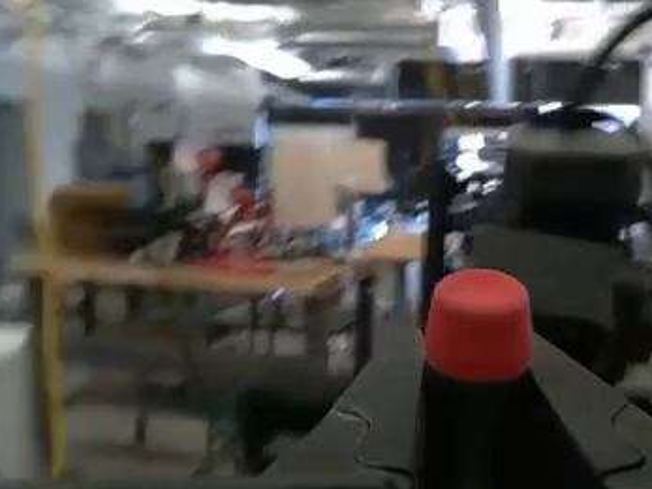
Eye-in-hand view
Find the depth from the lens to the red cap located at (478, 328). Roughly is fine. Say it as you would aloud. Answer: eight centimetres
